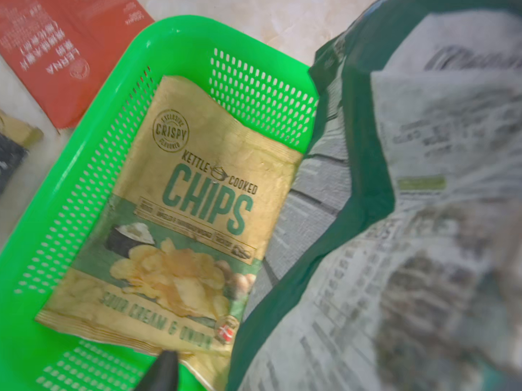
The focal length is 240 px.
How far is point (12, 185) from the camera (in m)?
0.30
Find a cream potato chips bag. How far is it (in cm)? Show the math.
Position in the image: (153, 288)
Endpoints: (132, 347), (227, 112)
Apparent span = √((227 - 132)² + (347 - 112)²) = 253 px
True span ≈ 27.4 cm
Distance = focal length × true span / apparent span = 240 × 27.4 / 253 = 26.0 cm
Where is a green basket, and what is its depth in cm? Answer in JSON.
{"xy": [55, 376], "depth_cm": 21.0}
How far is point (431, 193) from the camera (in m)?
0.07
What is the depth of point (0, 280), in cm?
19.7
